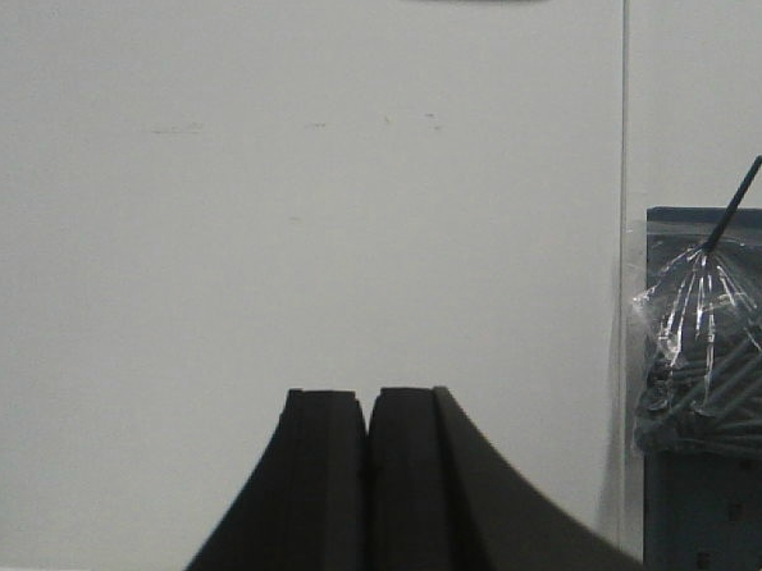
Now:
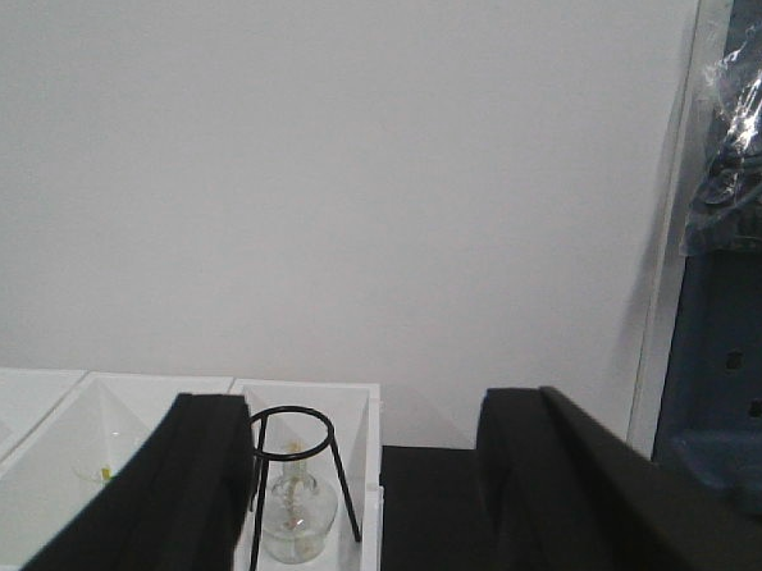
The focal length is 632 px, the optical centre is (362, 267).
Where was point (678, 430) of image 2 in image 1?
out of view
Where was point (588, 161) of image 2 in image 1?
[548, 373]
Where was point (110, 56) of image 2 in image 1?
[154, 287]
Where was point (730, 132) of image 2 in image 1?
[658, 350]
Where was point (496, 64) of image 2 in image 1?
[465, 294]
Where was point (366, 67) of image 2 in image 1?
[361, 295]
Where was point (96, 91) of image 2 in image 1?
[138, 314]
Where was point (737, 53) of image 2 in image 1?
[654, 288]
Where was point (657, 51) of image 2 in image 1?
[593, 286]
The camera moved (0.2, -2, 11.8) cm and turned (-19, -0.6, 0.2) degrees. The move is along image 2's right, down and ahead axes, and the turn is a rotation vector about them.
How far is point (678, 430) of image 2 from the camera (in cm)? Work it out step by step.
Match in image 1: out of view, so can't triangulate
Depth by eye ~ 70.6 cm
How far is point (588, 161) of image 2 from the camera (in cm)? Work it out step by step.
Match in image 1: (548, 373)
Lens distortion: small
Corrected for the turn = (548, 373) rotated by (19, 0.6, -0.2) degrees = (555, 161)
Parallax in x = 555 - 588 = -33 px
Pixels from centre = 555 - 362 = 193 px
Depth = (focal length * move right - pixels from centre * move ahead) / parallax = (632 * 0.2 - 193 * 11.8) / (-33) = (126.4 - 2277.4) / (-33) = -2151 / (-33) = 65.2 cm
